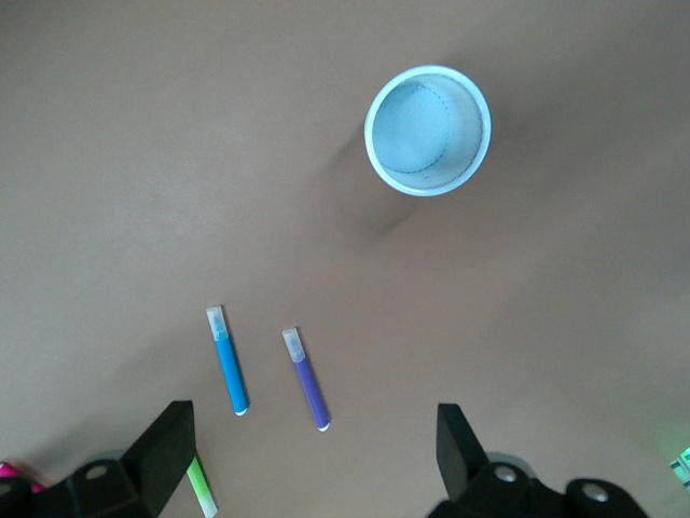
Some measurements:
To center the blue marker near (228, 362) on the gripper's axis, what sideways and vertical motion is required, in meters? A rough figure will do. To line the gripper up with the blue marker near (228, 362) in its own frame, it should move 0.12 m to the left and 0.08 m down.
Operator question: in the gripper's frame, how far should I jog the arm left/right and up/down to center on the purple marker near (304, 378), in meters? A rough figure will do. It's 0.03 m to the left and 0.10 m down in the gripper's frame.
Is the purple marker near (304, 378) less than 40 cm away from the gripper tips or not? yes
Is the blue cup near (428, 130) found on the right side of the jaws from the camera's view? yes
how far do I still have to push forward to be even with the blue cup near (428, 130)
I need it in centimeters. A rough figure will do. 24 cm ahead.
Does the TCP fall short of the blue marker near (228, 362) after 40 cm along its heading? no
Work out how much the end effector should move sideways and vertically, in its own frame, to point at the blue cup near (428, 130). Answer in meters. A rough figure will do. The alignment correction needed for the blue cup near (428, 130) in the gripper's own frame is 0.09 m to the right and 0.15 m up.
